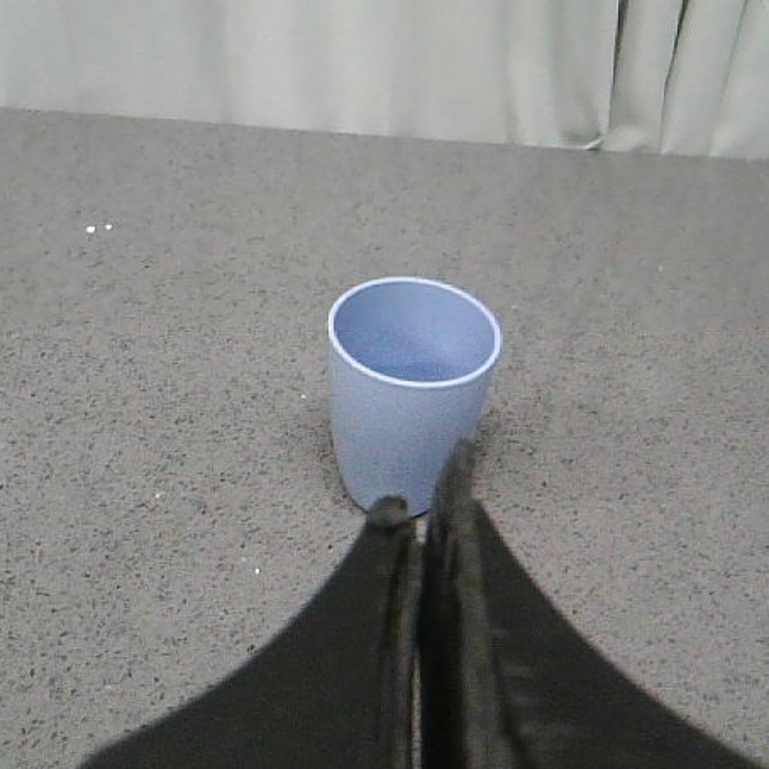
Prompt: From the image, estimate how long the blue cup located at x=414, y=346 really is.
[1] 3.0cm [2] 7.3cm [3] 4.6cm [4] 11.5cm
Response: [4]

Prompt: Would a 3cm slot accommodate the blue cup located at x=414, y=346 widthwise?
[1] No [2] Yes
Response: [1]

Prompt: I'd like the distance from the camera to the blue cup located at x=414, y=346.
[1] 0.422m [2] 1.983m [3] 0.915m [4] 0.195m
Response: [1]

